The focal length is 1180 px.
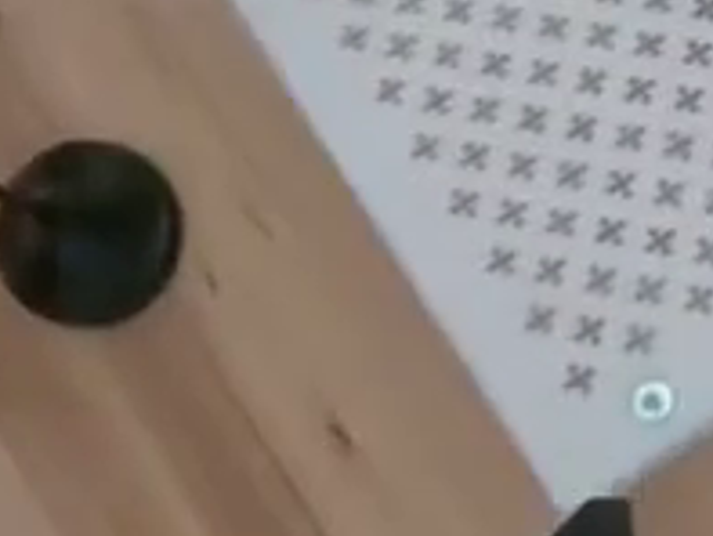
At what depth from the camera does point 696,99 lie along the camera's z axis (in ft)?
0.858

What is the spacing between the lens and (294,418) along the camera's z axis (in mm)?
432

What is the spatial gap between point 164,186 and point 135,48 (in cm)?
5.7

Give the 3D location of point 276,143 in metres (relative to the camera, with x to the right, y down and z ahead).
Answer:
(-0.026, -0.045, 0.454)

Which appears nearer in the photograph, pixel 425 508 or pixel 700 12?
pixel 700 12

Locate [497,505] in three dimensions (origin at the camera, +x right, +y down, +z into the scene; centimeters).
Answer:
(4.9, 8.3, 40.8)

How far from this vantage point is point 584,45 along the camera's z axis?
27.1 cm

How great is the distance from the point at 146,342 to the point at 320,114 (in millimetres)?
190

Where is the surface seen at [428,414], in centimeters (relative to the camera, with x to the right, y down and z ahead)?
(2.7, 5.2, 42.0)

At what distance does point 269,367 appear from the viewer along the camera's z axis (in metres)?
0.438

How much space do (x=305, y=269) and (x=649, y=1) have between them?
20.1cm

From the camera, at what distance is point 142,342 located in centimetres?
45.1

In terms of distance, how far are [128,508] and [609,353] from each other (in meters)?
0.238

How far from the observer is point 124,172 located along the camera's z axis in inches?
17.88

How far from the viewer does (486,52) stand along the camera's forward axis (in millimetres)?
277

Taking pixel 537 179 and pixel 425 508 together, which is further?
pixel 425 508

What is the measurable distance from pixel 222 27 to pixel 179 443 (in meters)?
0.156

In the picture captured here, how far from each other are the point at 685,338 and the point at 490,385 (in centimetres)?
4.4

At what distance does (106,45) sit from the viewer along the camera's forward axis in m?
0.478

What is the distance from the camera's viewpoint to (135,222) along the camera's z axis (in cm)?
44.7
